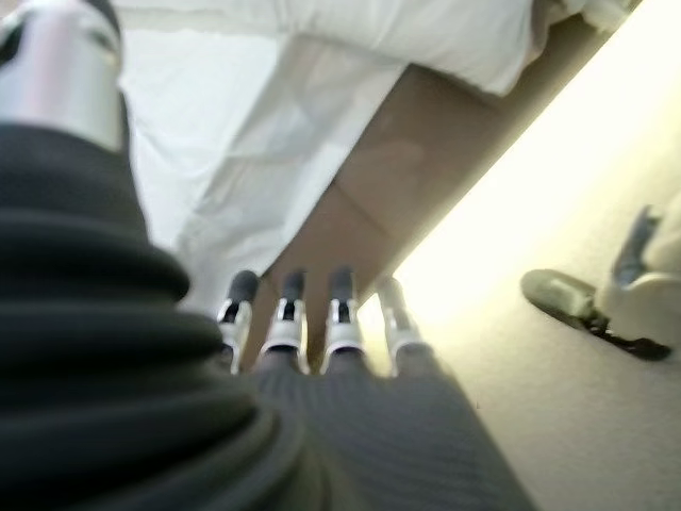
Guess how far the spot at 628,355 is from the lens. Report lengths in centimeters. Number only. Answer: 42.3
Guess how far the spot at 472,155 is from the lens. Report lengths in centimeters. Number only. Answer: 39.3
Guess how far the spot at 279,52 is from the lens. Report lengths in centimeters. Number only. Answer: 37.4
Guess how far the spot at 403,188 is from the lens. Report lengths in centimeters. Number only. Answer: 43.2
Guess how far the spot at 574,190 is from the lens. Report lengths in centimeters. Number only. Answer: 45.4
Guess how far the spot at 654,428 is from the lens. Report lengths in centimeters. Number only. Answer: 39.4
